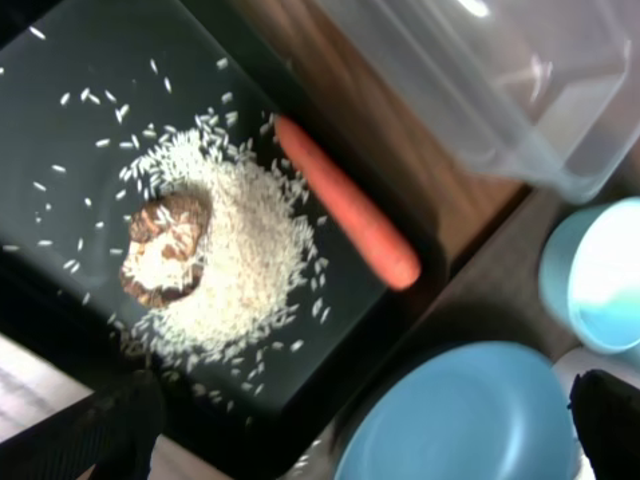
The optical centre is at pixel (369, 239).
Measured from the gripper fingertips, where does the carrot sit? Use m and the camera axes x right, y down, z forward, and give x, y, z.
(0.011, -0.026, 0.184)
